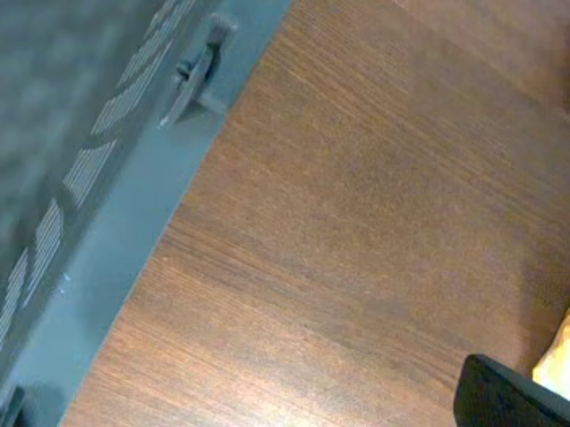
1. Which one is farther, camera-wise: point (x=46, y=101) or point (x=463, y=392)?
point (x=46, y=101)
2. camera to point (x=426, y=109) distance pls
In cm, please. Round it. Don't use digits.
forty-seven centimetres
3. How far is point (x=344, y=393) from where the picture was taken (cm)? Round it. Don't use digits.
forty-six centimetres
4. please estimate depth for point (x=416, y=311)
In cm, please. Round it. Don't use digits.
forty-eight centimetres
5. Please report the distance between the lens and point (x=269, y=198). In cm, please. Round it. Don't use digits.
forty-three centimetres
